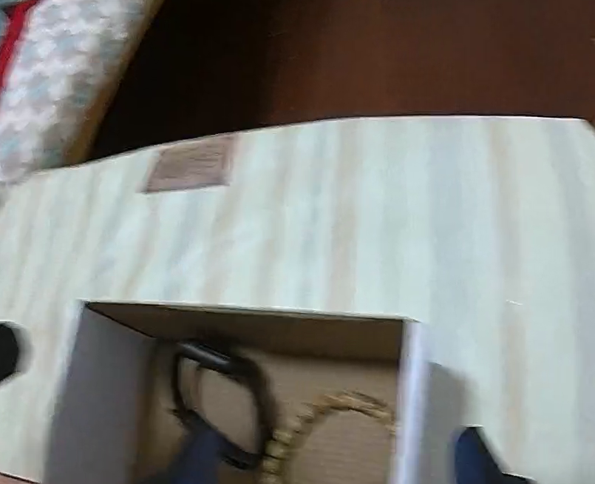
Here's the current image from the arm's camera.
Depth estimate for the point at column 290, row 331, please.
Maybe 0.20 m.
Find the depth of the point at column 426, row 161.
Roughly 0.28 m from the viewpoint.
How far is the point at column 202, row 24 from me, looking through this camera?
1.30 m from the camera.
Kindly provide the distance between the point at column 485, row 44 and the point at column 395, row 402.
~0.97 m
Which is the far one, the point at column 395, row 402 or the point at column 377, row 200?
It would be the point at column 377, row 200.
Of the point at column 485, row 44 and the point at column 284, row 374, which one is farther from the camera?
The point at column 485, row 44 is the more distant one.
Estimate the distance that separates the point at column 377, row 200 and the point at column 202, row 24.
That's roughly 1.27 m.
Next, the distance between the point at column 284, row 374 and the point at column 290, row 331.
Around 0.05 m, point to point.
